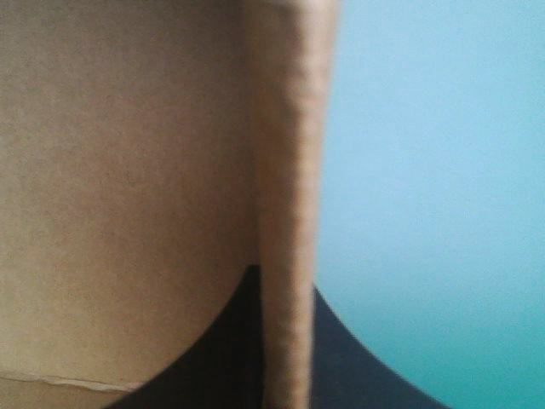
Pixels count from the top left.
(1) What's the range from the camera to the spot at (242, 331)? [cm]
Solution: 8.4 centimetres
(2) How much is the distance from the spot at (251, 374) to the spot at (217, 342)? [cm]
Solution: 1.3 centimetres
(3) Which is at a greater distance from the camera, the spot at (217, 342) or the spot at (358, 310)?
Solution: the spot at (358, 310)
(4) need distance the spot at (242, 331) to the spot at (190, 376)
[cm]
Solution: 1.8 centimetres
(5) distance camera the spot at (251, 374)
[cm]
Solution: 6.8 centimetres
